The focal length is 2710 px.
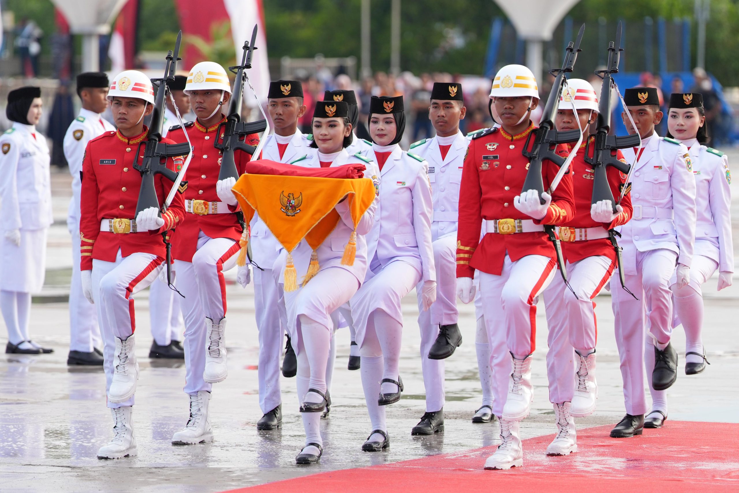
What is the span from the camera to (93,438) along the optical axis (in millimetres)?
16266

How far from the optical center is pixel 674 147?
1725 centimetres

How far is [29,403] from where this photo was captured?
18609 millimetres

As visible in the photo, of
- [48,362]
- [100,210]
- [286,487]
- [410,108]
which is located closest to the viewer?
[286,487]

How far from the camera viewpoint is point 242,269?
17109 millimetres

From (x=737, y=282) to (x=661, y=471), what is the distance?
18.6 meters

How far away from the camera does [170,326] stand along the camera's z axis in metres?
23.5

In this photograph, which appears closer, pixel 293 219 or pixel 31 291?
pixel 293 219

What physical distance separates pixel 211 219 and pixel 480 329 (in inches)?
85.5

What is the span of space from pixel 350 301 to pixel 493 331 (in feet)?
4.49

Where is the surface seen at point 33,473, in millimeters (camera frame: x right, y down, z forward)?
(-1769, 1195, 14289)

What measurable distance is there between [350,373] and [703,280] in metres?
4.04

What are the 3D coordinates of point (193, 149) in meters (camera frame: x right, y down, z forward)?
(-1.12, -0.62, 17.22)

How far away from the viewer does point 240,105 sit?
17.4m

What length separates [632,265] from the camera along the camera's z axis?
55.9 feet

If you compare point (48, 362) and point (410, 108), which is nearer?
point (48, 362)

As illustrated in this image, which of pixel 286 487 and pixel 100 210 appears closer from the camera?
pixel 286 487

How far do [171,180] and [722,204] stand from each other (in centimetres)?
445

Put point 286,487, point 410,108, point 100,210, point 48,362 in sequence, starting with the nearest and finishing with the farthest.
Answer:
point 286,487, point 100,210, point 48,362, point 410,108

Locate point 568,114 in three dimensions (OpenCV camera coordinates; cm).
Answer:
(119, -79, 1620)

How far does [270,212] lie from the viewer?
599 inches

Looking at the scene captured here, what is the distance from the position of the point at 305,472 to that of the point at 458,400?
4803mm

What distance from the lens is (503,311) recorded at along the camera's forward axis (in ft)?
48.7
